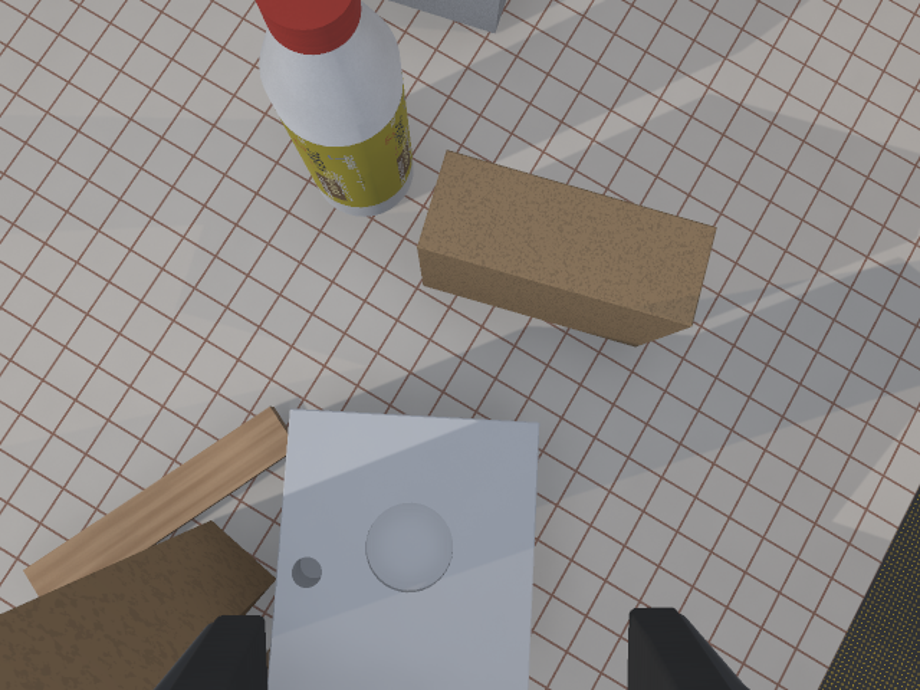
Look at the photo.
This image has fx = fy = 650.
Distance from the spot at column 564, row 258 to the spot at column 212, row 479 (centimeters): 19
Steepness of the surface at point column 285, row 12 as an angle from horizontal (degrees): 0
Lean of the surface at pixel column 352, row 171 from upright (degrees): 0
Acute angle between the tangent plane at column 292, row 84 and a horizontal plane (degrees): 67
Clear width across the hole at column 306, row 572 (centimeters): 1
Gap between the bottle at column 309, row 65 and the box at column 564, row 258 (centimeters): 2
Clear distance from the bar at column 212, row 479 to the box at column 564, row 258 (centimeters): 9
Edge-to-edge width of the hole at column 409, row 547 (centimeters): 3
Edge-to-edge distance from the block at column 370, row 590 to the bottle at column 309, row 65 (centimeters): 10
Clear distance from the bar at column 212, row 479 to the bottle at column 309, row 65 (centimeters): 10
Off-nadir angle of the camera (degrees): 6
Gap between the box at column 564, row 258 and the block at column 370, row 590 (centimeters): 5
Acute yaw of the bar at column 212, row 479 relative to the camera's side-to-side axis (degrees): 34
